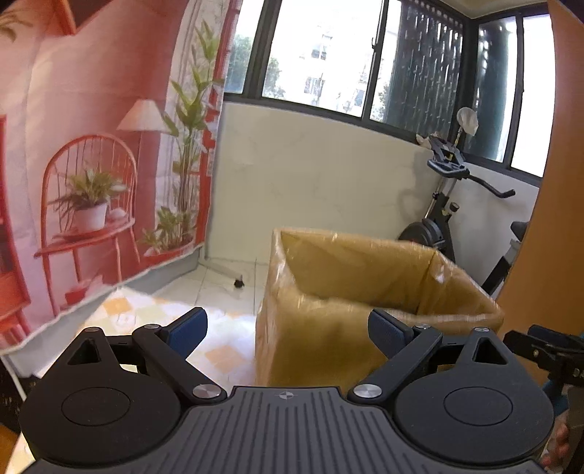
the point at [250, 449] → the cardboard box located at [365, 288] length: 41.8 cm
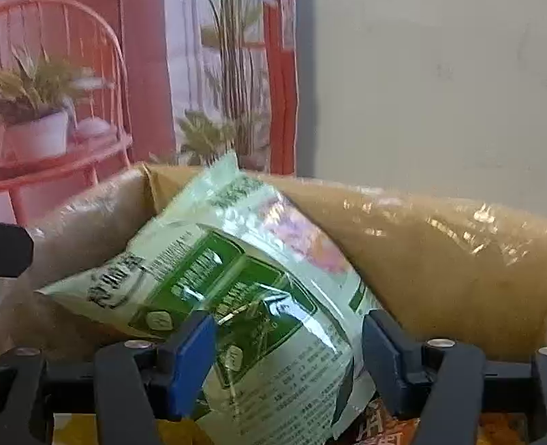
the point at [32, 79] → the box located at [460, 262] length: 92.8 cm
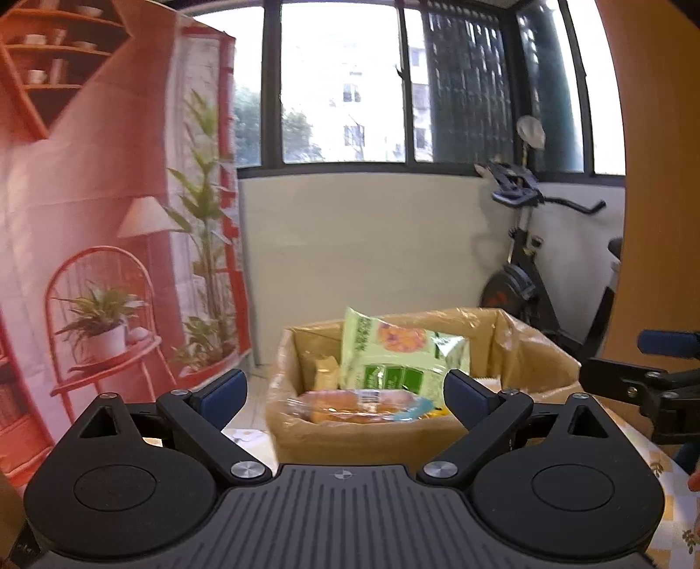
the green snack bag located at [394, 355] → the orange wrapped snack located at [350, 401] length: 9.9 cm
